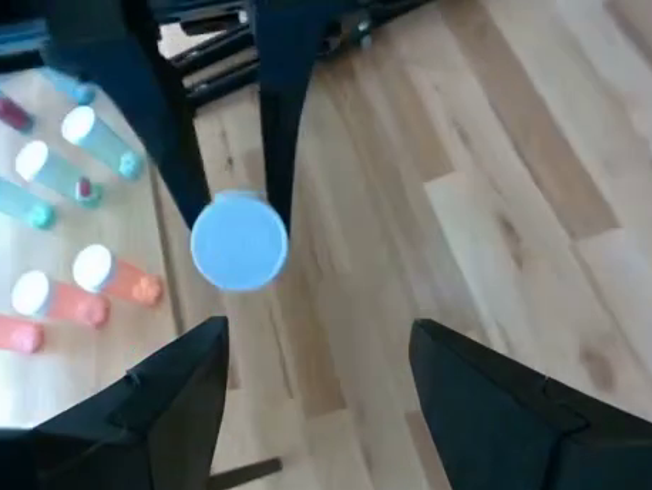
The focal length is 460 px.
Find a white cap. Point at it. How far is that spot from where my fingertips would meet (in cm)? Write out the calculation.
Where the fingertips would meet: at (329, 341), depth ~ 11.0 cm
White cap: at (241, 242), depth ~ 13.1 cm
Ahead = object depth - fingertip depth = 13.1 - 11.0 = 2.1 cm
Right of the fingertips ~ -2.3 cm
Down from the fingertips ~ -2.4 cm
Straight-line distance = sqrt(ahead**2 + right**2 + down**2) = sqrt(2.1**2 + (-2.3)**2 + (-2.4)**2) = 3.9 cm
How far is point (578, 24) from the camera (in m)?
0.441
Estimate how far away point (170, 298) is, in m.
0.316
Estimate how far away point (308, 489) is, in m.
0.387
